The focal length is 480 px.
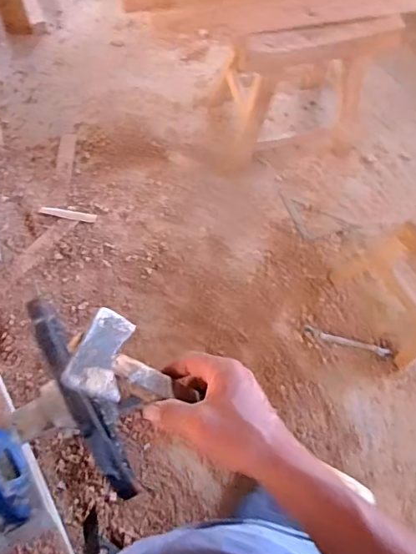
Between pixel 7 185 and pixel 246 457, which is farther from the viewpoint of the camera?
pixel 7 185

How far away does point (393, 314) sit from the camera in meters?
1.61

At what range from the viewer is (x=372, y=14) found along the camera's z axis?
4.495 ft

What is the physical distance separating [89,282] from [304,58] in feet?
3.10

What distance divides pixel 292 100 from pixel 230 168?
20.94 inches

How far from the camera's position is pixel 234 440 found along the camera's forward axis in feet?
1.34

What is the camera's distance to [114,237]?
161.5 centimetres

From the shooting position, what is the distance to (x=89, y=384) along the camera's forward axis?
40.8cm

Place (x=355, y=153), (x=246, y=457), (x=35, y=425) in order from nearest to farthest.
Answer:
(x=246, y=457) → (x=35, y=425) → (x=355, y=153)

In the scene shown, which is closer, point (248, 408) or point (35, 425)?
point (248, 408)

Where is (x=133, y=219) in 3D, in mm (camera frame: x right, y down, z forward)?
(-269, -207, 1658)

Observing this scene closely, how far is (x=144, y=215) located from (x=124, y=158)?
0.26 meters

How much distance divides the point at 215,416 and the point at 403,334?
1.28m

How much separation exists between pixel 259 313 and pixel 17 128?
1141 millimetres

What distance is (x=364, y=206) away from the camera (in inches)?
70.35

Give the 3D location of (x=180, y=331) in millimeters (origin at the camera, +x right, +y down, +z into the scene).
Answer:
(-96, 166, 1538)

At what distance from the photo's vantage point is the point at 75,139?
1739 mm

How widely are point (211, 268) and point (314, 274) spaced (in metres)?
0.33

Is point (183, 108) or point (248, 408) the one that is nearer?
point (248, 408)

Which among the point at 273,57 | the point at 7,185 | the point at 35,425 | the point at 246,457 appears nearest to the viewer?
the point at 246,457

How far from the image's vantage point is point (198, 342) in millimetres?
1522

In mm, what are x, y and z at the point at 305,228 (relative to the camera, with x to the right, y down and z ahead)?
(312, -171, 1682)

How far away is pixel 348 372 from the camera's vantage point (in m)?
1.53
